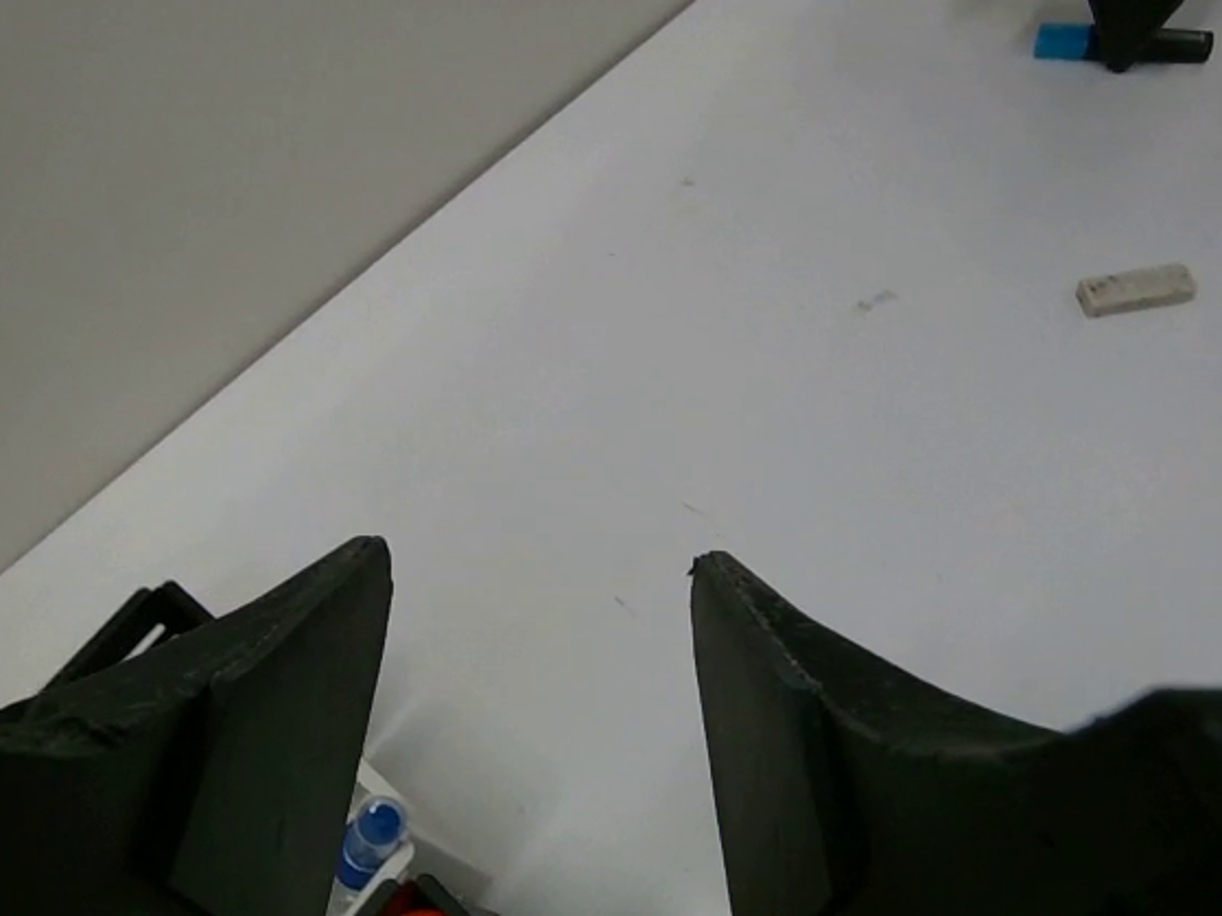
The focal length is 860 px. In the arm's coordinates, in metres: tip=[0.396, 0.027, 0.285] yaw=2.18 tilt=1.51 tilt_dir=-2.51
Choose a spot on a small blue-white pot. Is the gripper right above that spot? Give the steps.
Small blue-white pot: at (377, 836)
Spot straight below the gripper: (704, 872)
Gap right in the image ≈ -0.093 m
Gap up in the image ≈ -0.009 m, ignoring height (the point only appears above the landing spot because of the viewpoint)
Image right, in the arm's axes = (cos(yaw), sin(yaw)) = (cos(2.18), sin(2.18)) = (-0.572, 0.820)
Image up, in the arm's axes = (-sin(yaw), cos(yaw)) = (-0.820, -0.572)
Move = gap right × image right + gap up × image up = -0.093 × (-0.572, 0.820) + (-0.009) × (-0.820, -0.572) = (0.061, -0.071) m
New position = tip + move = (0.396, 0.027) + (0.061, -0.071) = (0.457, -0.044) m
Length of the move = √(0.061² + (-0.071)²) = 0.094 m
Lined up (within 0.02 m)? 0.094 ≥ 0.02, so no
